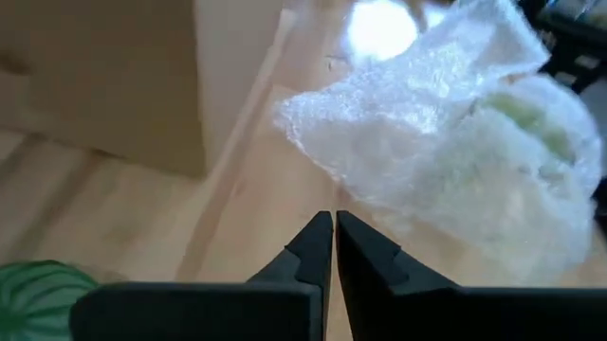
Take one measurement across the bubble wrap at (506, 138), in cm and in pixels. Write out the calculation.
Physical span ~ 19.9 cm
Edge pixels: (380, 210), (577, 99)
Span in the image = sqrt((577 - 380)**2 + (210 - 99)**2) = 226 px
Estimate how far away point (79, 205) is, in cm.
24.4
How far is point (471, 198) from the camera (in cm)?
22.5
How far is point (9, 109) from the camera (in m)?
0.239
